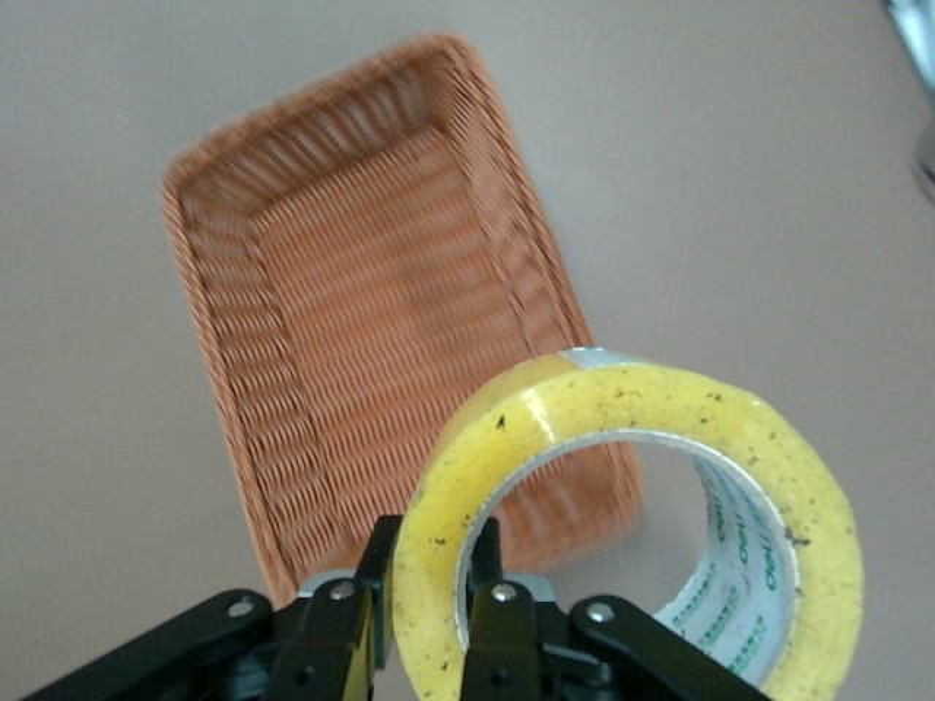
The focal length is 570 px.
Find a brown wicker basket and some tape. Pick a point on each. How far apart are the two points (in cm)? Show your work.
Brown wicker basket: at (365, 244), depth ≈ 43.0 cm
Tape: at (770, 602), depth ≈ 13.3 cm
Offset across the image ≈ 20.8 cm
Depth offset = 43.0 − 13.3 = 29.7 cm
Distance = √(offset across the image² + depth offset²) = √(20.8² + 29.7²) = 36.3 cm
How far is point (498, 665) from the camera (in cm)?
8.9
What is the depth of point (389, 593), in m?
0.135
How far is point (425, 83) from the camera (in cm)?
39.5
